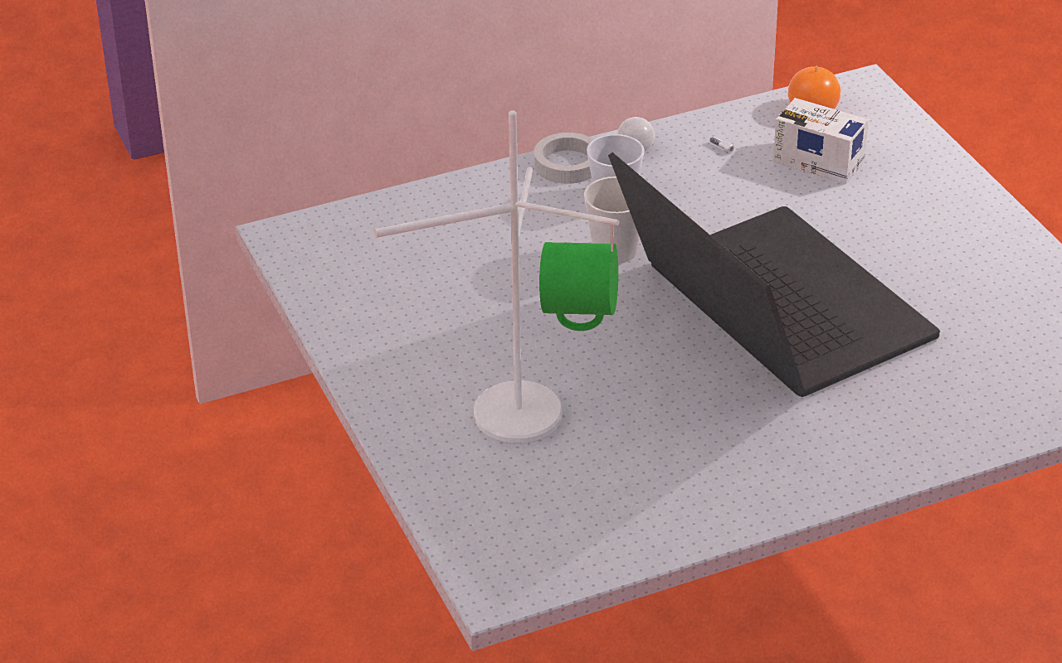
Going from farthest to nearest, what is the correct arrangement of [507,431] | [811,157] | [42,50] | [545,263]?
[42,50]
[811,157]
[507,431]
[545,263]

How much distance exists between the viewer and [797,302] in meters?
3.326

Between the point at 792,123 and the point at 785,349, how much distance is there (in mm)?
568

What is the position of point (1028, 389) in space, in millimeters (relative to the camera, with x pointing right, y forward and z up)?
(667, 3194, -77)

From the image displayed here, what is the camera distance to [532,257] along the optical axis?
135.38 inches

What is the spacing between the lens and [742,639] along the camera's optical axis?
3.678m

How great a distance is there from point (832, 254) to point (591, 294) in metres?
0.653

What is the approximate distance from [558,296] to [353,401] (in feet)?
1.418

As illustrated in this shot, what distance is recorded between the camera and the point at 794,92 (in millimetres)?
3680

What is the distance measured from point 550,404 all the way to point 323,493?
0.889 metres

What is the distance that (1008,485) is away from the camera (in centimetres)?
394.7

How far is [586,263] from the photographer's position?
287.5 centimetres

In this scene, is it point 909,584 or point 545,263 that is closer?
point 545,263

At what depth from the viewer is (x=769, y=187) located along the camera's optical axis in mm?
3569

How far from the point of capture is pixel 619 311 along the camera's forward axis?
3337 millimetres

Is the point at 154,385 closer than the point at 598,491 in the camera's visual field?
No

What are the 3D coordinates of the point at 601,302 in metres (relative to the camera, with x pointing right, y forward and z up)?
(0.086, 2.880, 0.035)
